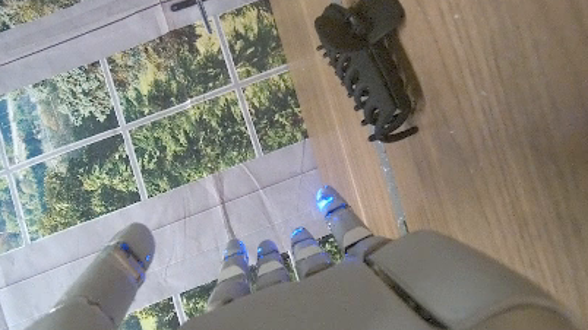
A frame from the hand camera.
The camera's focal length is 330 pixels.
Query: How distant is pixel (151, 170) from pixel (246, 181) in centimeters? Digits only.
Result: 15.4
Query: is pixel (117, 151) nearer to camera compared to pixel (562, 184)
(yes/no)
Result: no
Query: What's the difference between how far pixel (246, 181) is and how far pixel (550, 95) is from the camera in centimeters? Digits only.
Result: 39.1
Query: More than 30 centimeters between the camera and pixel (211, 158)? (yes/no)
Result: yes
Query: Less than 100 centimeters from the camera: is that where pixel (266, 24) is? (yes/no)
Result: yes
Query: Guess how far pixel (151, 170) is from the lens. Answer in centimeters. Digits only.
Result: 50.7
